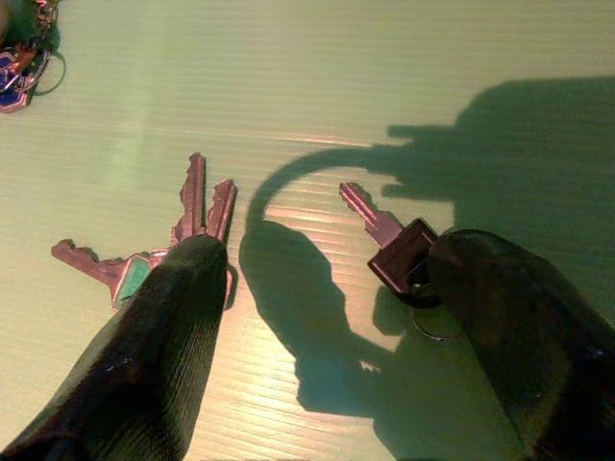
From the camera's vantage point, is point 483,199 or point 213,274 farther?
point 483,199

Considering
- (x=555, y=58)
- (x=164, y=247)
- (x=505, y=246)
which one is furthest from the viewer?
(x=164, y=247)

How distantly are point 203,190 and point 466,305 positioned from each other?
3.52 inches

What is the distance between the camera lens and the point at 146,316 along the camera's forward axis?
64 millimetres

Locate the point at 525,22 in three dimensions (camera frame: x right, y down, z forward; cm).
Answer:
(6.3, -6.1, 11.3)

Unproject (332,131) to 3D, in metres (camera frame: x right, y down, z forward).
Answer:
(0.007, -0.032, 0.124)

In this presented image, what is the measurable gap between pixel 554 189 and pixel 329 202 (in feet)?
0.21

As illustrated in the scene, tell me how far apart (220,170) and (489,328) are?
9.4 cm

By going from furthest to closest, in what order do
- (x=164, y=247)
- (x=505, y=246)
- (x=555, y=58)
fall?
(x=164, y=247), (x=555, y=58), (x=505, y=246)

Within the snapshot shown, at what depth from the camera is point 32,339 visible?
14.3cm

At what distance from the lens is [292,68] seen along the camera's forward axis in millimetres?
128

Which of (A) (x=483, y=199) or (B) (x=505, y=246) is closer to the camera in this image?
(B) (x=505, y=246)

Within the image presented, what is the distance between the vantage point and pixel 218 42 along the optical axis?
13.5cm

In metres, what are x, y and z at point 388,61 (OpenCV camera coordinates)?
(0.025, -0.053, 0.121)

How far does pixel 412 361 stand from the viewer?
113 mm

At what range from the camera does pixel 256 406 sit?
0.404 feet

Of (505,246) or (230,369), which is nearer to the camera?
(505,246)

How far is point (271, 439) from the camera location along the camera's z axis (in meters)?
0.12

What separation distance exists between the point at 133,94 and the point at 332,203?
86 mm

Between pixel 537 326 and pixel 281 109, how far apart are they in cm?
9.7

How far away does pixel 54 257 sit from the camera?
0.14 m

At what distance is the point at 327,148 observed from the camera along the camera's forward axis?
12.4 centimetres

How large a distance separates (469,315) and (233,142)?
0.09 metres
